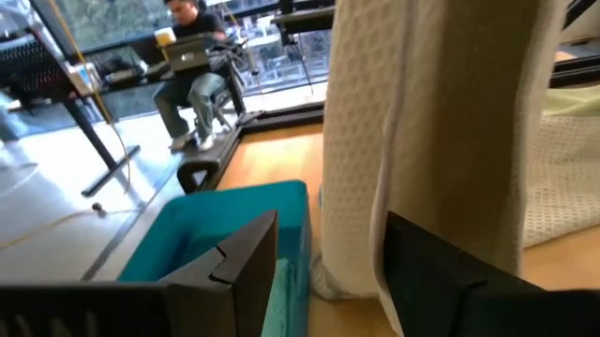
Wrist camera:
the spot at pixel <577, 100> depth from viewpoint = 43.3 cm
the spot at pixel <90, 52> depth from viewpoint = 328.0 cm
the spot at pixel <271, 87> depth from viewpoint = 332.1 cm
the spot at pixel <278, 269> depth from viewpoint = 32.6 cm
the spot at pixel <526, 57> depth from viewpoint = 8.3 cm
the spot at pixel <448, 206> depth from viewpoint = 10.8 cm
